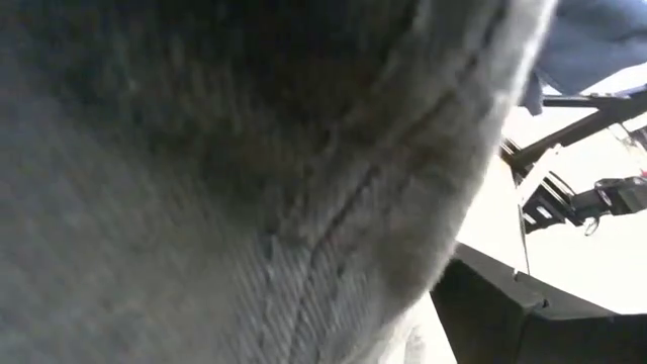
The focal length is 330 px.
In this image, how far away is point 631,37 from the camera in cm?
16.2

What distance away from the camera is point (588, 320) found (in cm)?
4.7

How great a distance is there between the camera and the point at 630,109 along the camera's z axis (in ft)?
1.97

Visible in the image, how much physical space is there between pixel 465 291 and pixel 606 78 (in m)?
0.18

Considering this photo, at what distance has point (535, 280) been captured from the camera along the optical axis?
70mm

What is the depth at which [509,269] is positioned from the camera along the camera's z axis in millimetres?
76

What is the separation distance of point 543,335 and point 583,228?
3.574 feet

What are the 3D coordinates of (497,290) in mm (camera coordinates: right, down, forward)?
(35, 22, 67)

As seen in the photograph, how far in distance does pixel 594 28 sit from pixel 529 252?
2.064ft

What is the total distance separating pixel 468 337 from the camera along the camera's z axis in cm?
7.8

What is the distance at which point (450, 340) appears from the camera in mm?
87

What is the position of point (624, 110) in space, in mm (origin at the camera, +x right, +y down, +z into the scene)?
(558, -140, 607)

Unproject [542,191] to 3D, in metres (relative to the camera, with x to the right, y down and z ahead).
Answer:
(0.535, 0.015, 0.804)

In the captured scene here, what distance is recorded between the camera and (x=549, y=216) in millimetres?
846

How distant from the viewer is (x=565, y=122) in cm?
68.2

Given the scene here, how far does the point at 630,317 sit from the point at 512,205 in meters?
0.73

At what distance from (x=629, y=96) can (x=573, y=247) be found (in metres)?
0.48

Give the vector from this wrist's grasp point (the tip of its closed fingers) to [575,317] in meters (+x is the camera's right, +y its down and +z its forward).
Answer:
(0.029, 0.002, -0.059)

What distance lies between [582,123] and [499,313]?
77.6 centimetres

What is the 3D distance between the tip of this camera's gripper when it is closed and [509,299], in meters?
0.05
